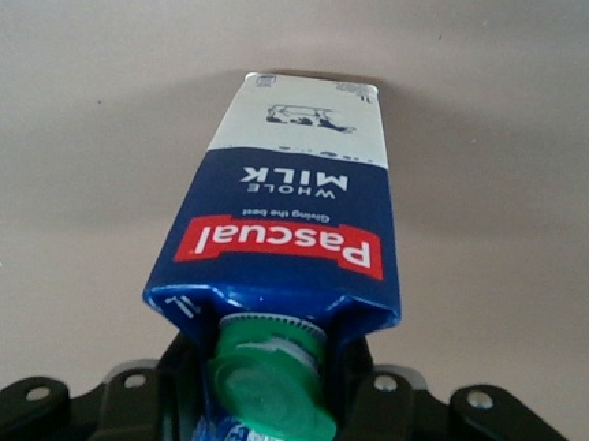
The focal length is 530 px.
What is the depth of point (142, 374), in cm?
11.8
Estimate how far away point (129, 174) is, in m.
0.356
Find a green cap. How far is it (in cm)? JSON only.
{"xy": [268, 358], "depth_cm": 12.6}
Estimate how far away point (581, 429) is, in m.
0.431
